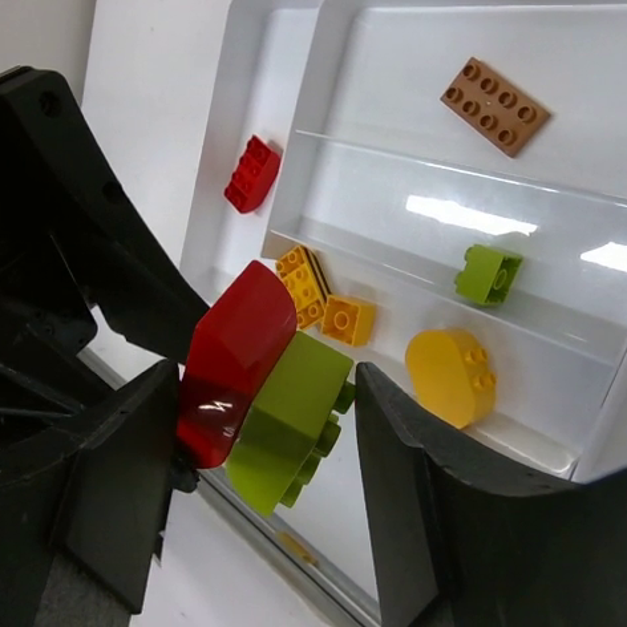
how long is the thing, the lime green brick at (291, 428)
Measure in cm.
Somewhere around 5 cm.
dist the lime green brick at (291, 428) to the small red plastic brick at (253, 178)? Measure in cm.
Looks like 36 cm.
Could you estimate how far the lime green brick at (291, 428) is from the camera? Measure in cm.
The lime green brick at (291, 428) sits about 13 cm away.
